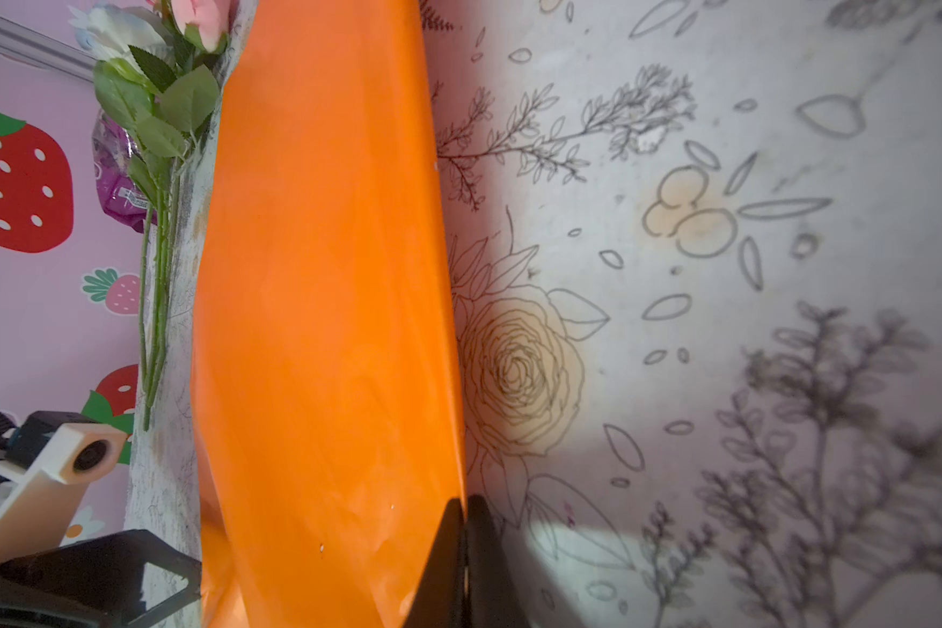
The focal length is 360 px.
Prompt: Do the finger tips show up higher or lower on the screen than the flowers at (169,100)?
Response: lower

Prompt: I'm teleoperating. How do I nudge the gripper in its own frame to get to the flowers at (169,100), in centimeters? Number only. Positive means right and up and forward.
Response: -25.9, 10.2, 30.8

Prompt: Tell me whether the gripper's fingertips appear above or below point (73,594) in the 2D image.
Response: above

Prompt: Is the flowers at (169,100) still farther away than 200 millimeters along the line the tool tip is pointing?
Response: yes

